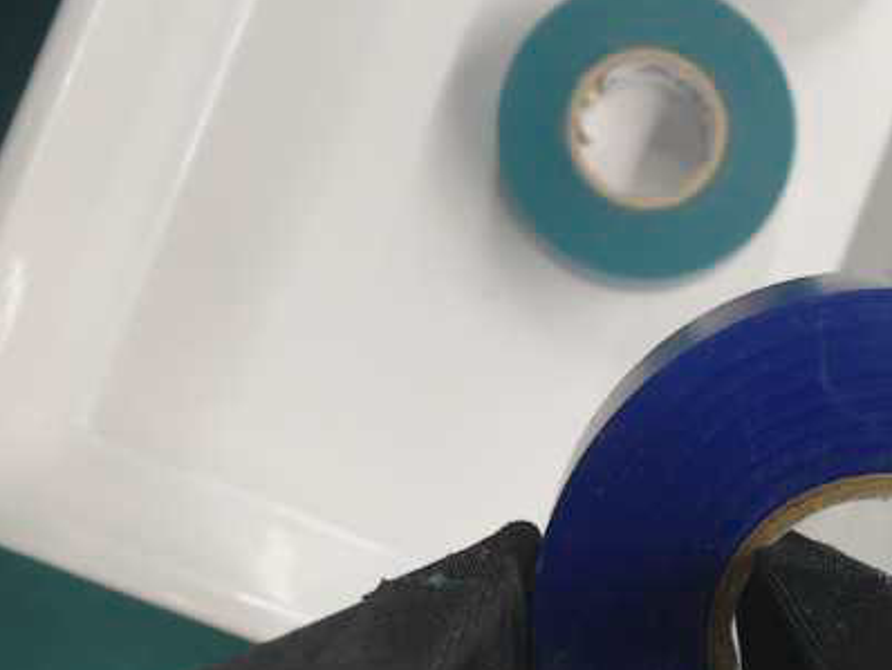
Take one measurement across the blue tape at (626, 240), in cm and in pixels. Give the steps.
True size ≈ 6.8 cm
Edge pixels: (498, 129), (792, 129)
Size in pixels = 792 − 498 = 294 px
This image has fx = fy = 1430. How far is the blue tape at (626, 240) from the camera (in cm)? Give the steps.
Distance = focal length × true size / size in pixels = 1430 × 6.8 / 294 = 33.1 cm
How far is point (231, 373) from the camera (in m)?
0.35
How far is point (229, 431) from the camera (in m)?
0.35
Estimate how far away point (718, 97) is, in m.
0.33
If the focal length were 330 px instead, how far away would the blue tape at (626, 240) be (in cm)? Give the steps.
Distance = focal length × true size / size in pixels = 330 × 6.8 / 294 = 7.6 cm
